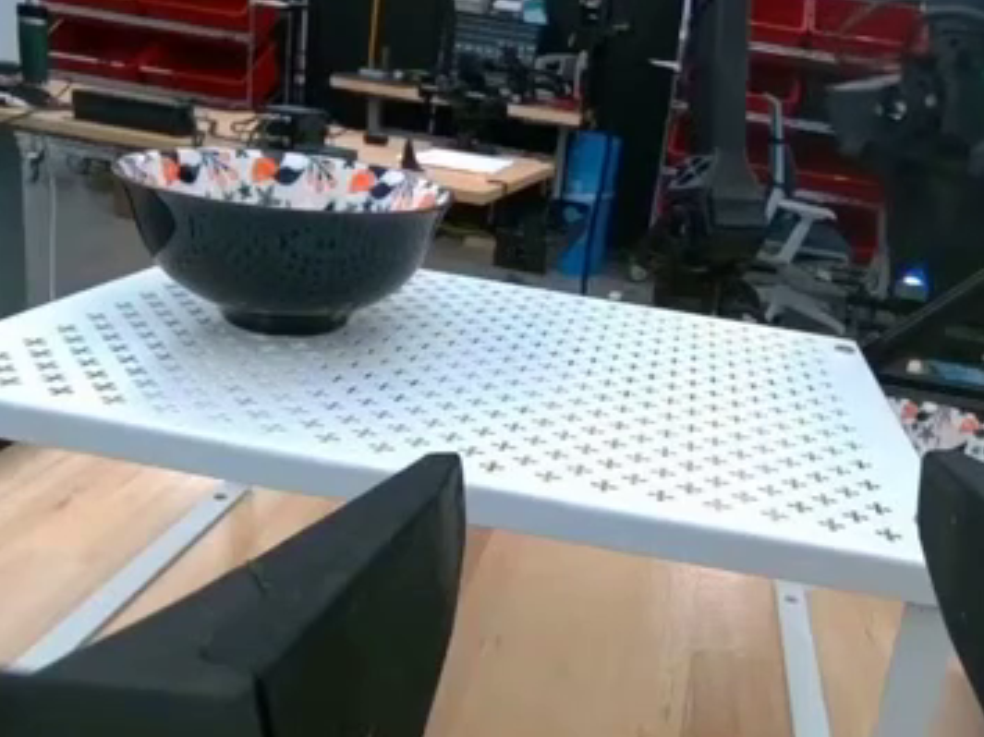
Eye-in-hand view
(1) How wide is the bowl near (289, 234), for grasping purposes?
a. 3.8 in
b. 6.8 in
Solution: a. 3.8 in
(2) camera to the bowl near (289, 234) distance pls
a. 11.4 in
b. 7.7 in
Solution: a. 11.4 in
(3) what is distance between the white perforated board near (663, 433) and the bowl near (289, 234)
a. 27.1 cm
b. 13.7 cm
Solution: b. 13.7 cm
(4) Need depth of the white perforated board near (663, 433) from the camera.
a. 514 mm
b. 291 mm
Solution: b. 291 mm
